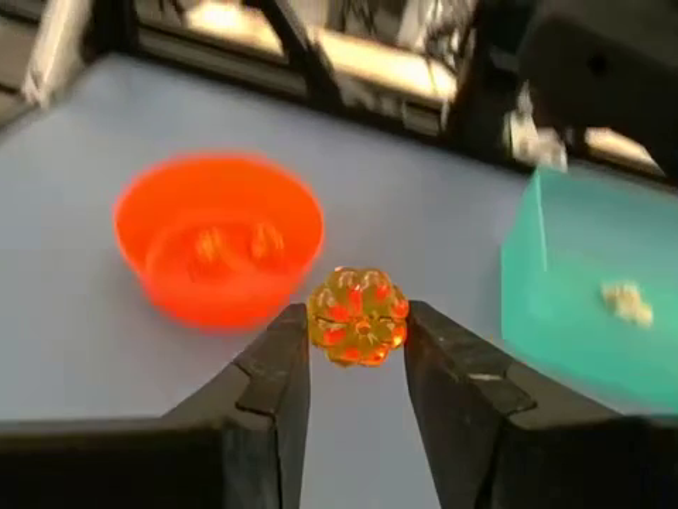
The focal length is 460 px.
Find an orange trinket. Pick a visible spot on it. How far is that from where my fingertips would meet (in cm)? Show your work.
Where the fingertips would meet: pixel (355, 331), depth ≈ 10.9 cm
Orange trinket: pixel (356, 314), depth ≈ 10.0 cm
Ahead = object depth - fingertip depth = 10.0 - 10.9 = -0.9 cm
Right of the fingertips ≈ -0.1 cm
Down from the fingertips ≈ -0.5 cm
Distance = √(ahead² + right² + down²) = √((-0.9)² + (-0.1)² + (-0.5)²) = 1.0 cm
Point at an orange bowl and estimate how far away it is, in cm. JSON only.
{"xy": [219, 241], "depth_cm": 29.6}
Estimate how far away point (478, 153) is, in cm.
42.5
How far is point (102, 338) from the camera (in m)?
0.25
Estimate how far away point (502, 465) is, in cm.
6.1
